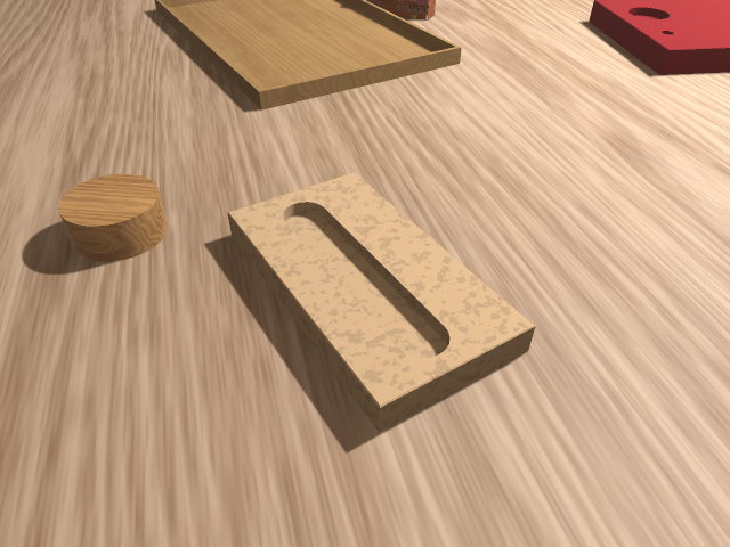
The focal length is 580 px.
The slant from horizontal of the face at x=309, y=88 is 89 degrees.
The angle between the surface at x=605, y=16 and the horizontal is 89 degrees.
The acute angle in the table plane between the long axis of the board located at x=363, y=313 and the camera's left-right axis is 58 degrees.
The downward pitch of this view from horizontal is 41 degrees.
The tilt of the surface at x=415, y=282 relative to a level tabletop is 0 degrees.
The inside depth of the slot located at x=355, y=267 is 0.007 m.
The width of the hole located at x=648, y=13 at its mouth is 0.036 m.
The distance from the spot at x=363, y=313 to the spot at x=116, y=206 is 0.137 m.
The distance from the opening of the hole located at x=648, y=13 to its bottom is 0.007 m.
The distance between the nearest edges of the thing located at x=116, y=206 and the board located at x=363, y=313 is 0.034 m.
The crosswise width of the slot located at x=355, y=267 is 0.022 m.
